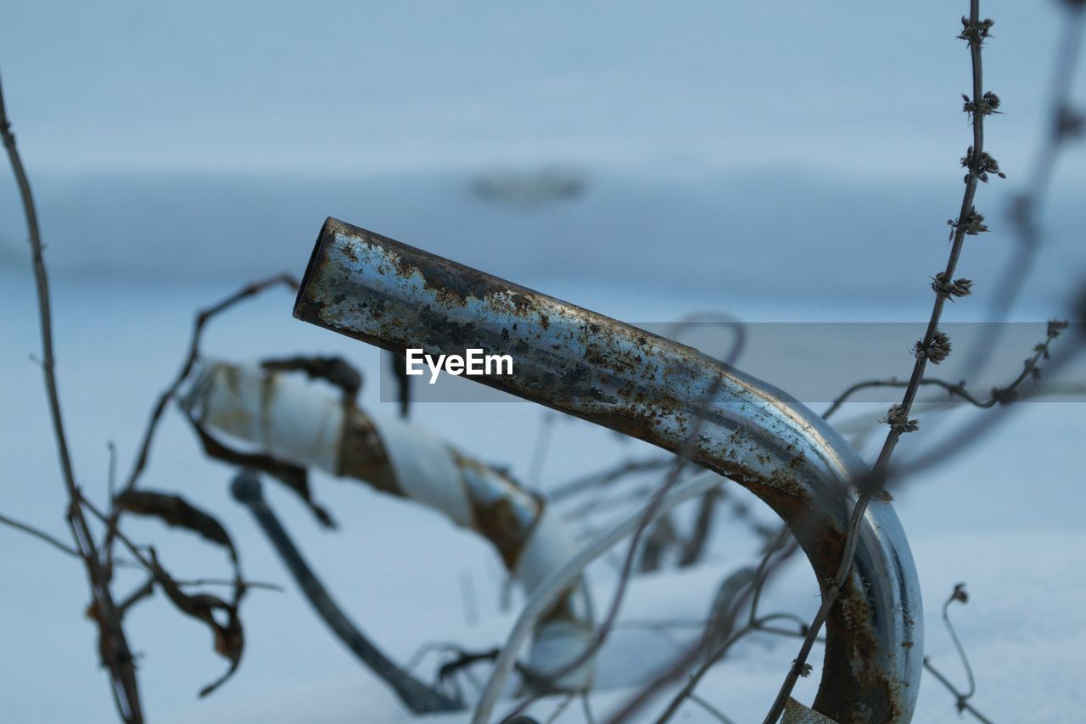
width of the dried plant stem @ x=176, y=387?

Approximately 0.3 centimetres

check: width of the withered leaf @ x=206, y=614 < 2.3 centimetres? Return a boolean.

True

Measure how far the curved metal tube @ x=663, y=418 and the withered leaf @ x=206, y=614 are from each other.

Approximately 17.2 centimetres

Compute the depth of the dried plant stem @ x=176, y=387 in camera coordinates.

Approximately 46.3 centimetres

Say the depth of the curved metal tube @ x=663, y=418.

Approximately 29.9 centimetres

